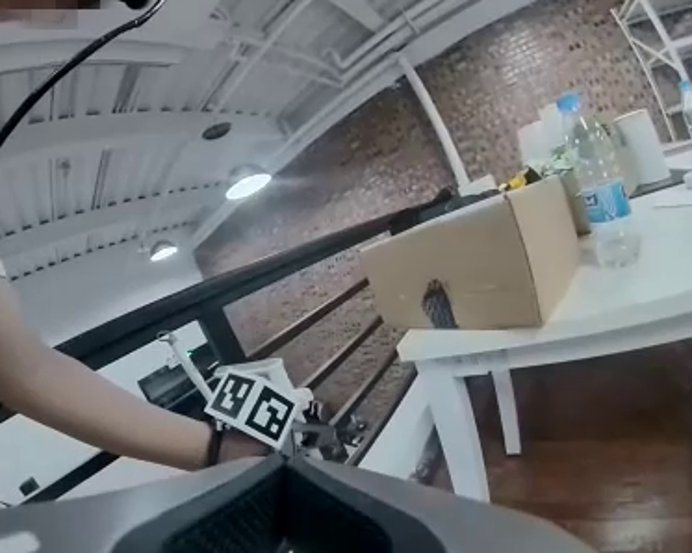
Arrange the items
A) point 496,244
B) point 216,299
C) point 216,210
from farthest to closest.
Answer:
point 216,210 → point 216,299 → point 496,244

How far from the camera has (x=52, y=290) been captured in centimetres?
269.8

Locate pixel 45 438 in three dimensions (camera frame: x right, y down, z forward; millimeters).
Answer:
(-3549, 1833, 1794)

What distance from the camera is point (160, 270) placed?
14.018 feet

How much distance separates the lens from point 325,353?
4.128m

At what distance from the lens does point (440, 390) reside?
0.377 metres

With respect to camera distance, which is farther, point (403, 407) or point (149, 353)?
point (149, 353)

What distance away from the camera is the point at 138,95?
1774 mm

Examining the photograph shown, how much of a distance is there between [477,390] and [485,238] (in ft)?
4.239

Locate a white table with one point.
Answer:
(659,294)

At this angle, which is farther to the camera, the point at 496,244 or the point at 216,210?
the point at 216,210

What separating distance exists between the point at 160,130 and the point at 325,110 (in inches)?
77.59

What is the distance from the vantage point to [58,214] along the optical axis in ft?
7.218

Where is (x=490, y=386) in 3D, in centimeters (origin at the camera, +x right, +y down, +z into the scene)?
(73.4, 51.6, 128.6)

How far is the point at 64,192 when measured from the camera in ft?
6.578

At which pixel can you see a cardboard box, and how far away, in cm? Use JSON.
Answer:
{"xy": [472, 255], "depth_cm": 29.0}

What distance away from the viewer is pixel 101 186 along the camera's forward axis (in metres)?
2.380

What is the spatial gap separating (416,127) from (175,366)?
4942 millimetres

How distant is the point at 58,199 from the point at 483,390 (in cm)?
399.3
